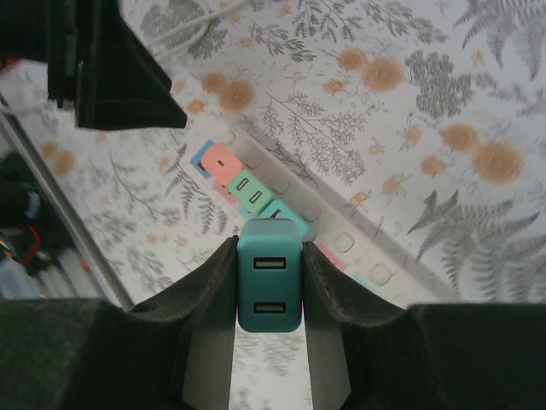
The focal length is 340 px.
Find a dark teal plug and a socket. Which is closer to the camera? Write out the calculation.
Dark teal plug: pixel (270, 275), depth ≈ 12.8 cm
Socket: pixel (343, 242), depth ≈ 30.4 cm
Comparison: 12.8 < 30.4
Answer: dark teal plug
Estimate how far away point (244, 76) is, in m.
0.419
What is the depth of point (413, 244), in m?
0.315
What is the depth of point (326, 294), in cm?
8.5
